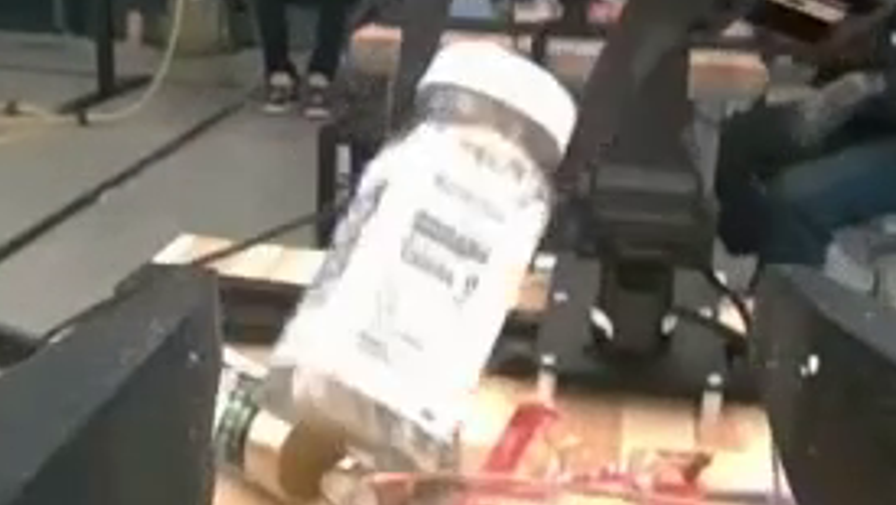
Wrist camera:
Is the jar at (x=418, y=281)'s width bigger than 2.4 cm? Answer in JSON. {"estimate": true}
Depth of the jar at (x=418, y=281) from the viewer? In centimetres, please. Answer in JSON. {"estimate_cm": 26.4}
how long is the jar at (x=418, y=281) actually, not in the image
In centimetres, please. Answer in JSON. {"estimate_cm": 11.2}
